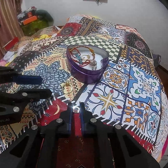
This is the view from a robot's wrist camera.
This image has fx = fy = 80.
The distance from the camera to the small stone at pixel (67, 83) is 0.149 m.
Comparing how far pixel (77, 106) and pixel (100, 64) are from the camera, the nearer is pixel (77, 106).
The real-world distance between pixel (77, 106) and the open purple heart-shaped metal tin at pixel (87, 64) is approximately 0.083 m.
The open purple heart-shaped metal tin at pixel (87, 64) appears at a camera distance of 0.156 m.
